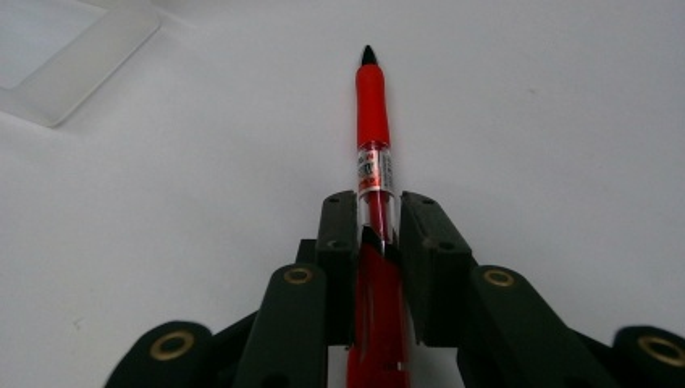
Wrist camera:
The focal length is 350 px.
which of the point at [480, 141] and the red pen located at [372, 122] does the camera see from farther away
The point at [480, 141].
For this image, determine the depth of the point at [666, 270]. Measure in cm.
10.9 cm.
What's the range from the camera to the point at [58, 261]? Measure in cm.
10.8 cm.
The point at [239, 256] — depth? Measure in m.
0.110 m.
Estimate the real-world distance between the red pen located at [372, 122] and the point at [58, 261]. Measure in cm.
10.7 cm.
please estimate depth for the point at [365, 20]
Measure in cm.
16.5 cm.
